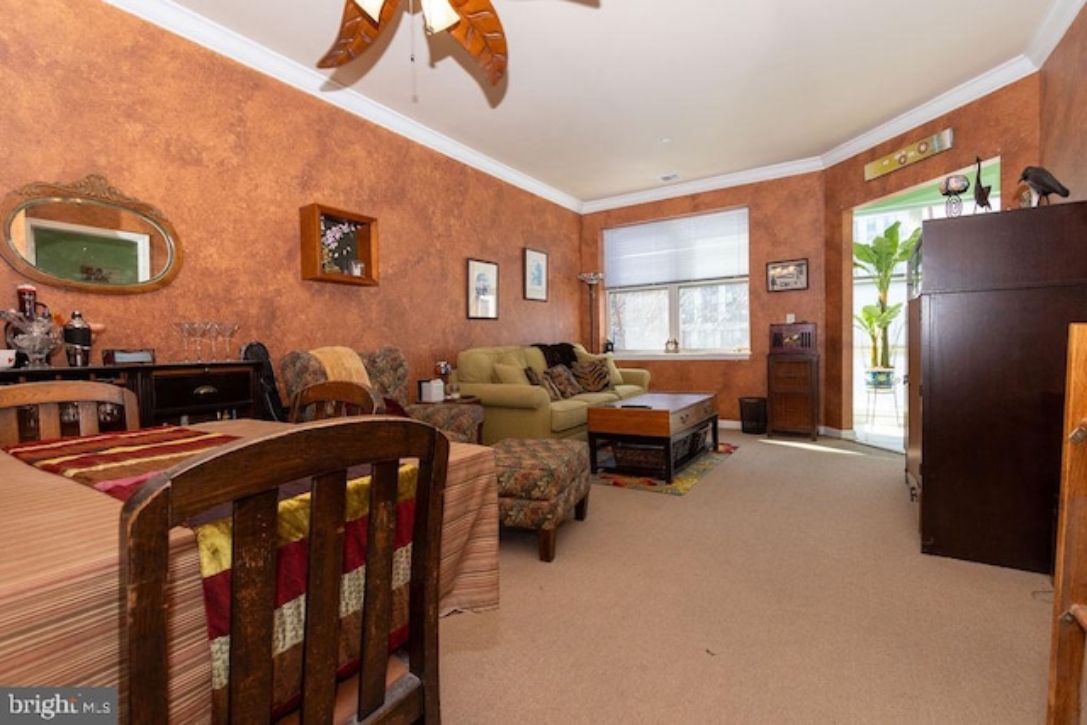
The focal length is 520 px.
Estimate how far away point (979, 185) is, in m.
2.76
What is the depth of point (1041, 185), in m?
2.46
